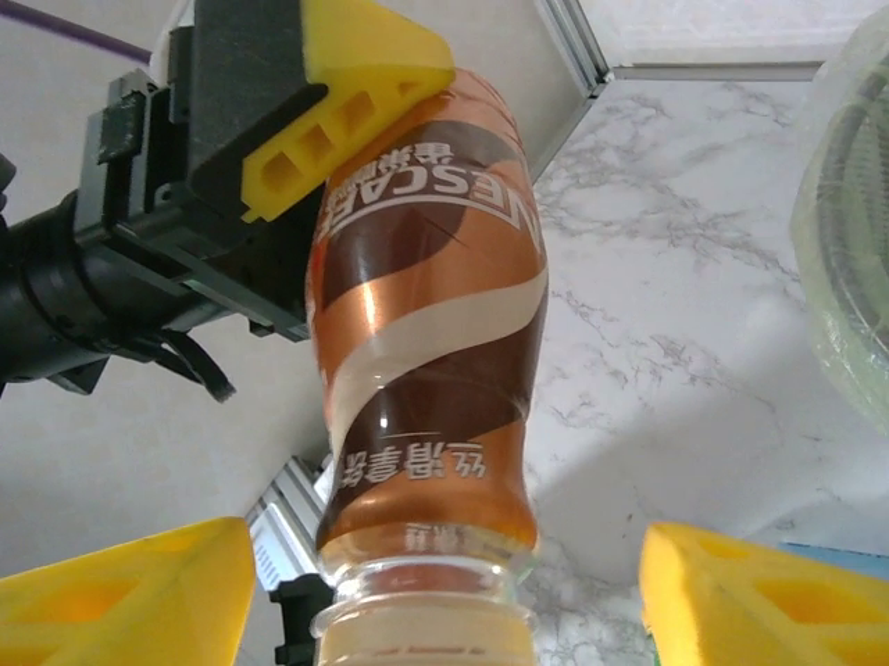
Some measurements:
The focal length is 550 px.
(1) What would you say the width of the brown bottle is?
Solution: Approx. 45 mm.
